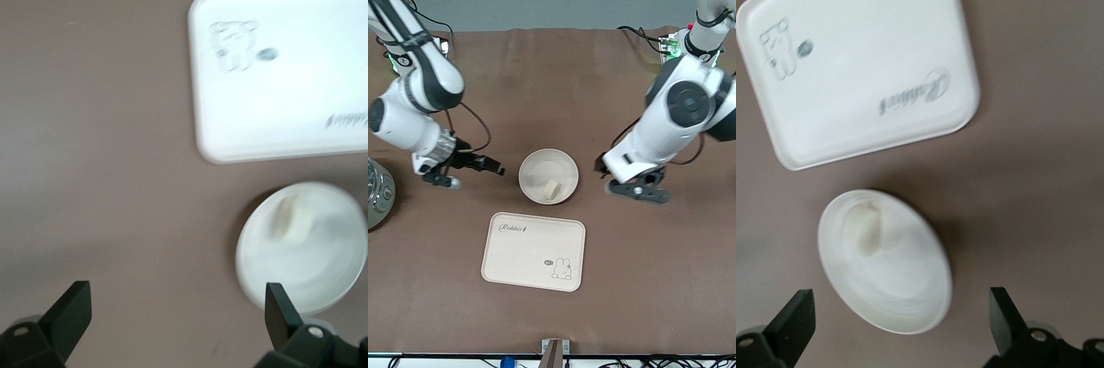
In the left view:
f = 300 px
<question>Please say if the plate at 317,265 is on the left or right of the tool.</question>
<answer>right</answer>
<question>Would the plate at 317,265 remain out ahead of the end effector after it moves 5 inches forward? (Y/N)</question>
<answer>Y</answer>
